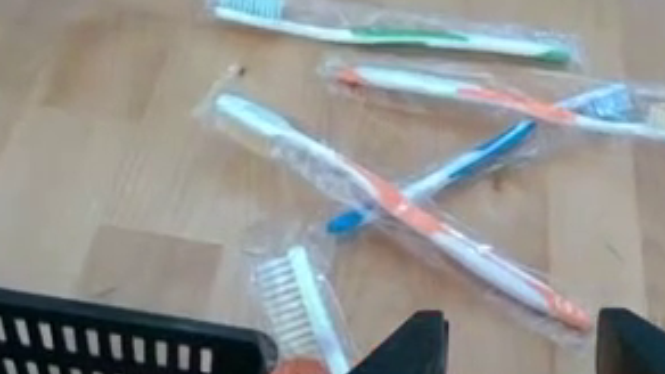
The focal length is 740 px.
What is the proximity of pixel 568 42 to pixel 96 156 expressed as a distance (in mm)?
249

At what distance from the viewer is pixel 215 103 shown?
13.61 inches

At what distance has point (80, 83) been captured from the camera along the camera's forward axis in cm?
34.3

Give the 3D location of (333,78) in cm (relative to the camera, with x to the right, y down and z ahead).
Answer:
(0.2, -5.2, 36.2)

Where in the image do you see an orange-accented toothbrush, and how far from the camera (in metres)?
(304, 311), 0.214 metres

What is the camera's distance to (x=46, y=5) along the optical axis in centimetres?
36.5

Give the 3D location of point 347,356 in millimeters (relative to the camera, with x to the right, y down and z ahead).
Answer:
(5, 50, 217)

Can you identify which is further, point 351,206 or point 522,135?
point 522,135

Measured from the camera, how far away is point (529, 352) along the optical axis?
29.3 centimetres

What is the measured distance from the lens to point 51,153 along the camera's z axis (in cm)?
32.1

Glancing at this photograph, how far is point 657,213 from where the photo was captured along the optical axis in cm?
34.2

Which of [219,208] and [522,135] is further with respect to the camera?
[522,135]

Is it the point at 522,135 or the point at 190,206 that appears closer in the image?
the point at 190,206

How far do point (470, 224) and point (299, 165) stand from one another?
8.0 centimetres

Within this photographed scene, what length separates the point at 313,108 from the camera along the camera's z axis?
351mm

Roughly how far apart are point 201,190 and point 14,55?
4.13 inches

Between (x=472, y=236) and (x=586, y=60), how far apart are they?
0.463 ft

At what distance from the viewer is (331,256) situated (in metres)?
0.308
